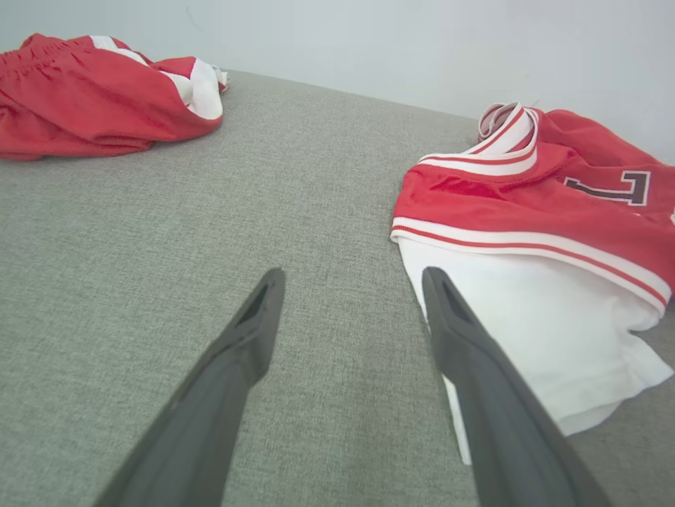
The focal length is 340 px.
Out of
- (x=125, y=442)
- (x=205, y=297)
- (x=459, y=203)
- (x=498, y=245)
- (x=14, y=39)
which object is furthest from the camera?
(x=14, y=39)

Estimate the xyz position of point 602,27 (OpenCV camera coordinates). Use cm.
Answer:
(39.8, -34.1, 48.5)

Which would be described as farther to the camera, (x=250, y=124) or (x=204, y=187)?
(x=250, y=124)

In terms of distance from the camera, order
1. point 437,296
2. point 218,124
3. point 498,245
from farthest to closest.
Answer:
point 218,124 > point 498,245 > point 437,296

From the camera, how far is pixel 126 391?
5.51 inches

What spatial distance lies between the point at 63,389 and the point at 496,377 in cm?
16.7

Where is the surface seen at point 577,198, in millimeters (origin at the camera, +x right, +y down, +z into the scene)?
(163, -37, 222)

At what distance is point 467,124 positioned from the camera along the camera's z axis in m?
0.378

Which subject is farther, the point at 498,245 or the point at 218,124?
the point at 218,124

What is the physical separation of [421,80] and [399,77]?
38 millimetres

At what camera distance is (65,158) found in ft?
0.780

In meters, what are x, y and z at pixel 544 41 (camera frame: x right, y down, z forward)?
(0.319, -0.328, 0.508)

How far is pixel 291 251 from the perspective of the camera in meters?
0.197

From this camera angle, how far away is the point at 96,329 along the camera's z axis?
155 mm

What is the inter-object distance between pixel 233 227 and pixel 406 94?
49.1cm

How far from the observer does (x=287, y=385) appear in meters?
0.149

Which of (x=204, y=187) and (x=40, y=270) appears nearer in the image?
(x=40, y=270)

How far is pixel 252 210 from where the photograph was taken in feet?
0.707

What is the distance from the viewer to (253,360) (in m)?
0.083

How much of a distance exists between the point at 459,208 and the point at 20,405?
243mm

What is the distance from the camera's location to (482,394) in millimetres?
65

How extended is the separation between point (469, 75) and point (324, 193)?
1.518ft

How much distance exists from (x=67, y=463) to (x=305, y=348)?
0.333ft
